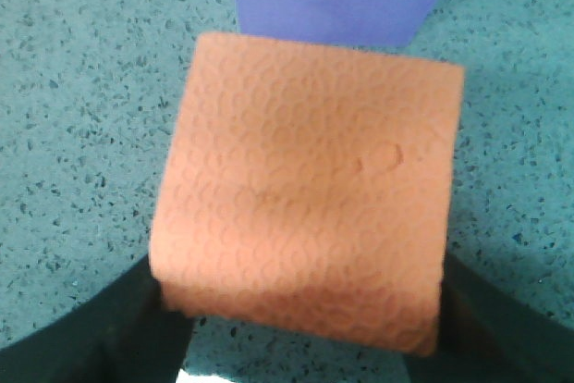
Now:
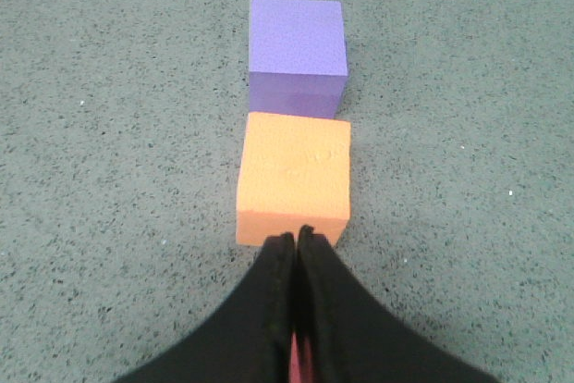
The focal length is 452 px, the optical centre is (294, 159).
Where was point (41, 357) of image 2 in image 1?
out of view
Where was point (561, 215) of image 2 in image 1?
out of view
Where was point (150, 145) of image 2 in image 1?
[52, 84]
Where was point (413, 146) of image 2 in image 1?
[570, 95]
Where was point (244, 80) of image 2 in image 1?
out of view
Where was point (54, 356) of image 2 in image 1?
out of view
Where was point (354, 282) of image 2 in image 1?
on the gripper
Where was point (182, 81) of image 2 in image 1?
out of view
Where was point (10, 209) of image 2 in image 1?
out of view
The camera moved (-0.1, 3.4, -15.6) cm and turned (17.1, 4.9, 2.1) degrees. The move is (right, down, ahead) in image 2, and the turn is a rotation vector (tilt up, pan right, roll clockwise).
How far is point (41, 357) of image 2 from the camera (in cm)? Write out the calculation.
Match in image 1: out of view, so can't triangulate
Estimated depth ≈ 24.7 cm
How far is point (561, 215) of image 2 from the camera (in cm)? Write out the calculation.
Match in image 1: out of view, so can't triangulate
Estimated depth ≈ 31.5 cm
